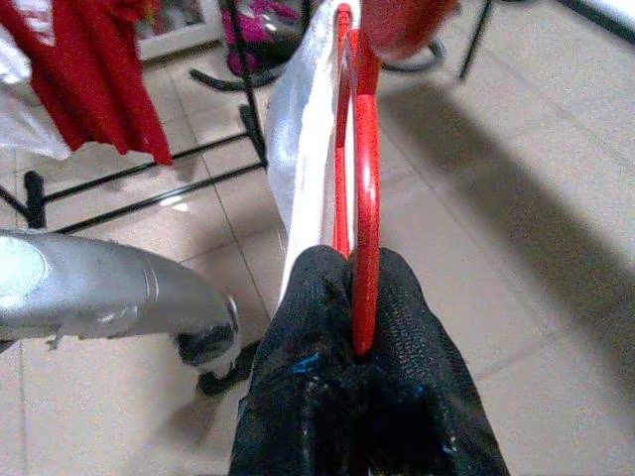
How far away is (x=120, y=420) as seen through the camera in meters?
0.816

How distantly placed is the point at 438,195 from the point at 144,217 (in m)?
0.808

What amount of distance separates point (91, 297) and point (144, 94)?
2.164 feet

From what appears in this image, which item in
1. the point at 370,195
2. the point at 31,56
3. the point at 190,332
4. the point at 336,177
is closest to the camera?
the point at 370,195

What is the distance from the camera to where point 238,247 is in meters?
1.012

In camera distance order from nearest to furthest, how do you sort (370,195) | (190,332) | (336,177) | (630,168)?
(370,195), (336,177), (190,332), (630,168)

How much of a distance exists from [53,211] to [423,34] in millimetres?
1318

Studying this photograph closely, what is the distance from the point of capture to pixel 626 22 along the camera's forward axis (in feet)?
0.970

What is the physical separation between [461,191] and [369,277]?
1113mm

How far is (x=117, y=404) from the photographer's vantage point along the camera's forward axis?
83.4cm

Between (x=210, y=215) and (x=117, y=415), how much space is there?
51.2cm

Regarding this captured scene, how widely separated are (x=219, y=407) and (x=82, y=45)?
770 mm

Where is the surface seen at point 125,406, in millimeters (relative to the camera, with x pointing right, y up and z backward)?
(-404, -365, -831)

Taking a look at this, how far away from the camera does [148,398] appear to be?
0.836 metres

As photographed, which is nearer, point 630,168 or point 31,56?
point 31,56

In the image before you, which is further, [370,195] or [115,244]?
[115,244]

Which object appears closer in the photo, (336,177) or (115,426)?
(336,177)

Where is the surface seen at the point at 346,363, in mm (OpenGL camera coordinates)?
(4, -20, -60)

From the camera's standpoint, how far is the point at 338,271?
2.99 inches

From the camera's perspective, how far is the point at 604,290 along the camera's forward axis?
92.2 centimetres

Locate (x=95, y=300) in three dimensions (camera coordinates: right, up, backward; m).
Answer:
(-0.203, -0.063, -0.362)

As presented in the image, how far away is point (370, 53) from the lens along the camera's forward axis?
61 mm

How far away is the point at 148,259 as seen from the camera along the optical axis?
17.23 inches
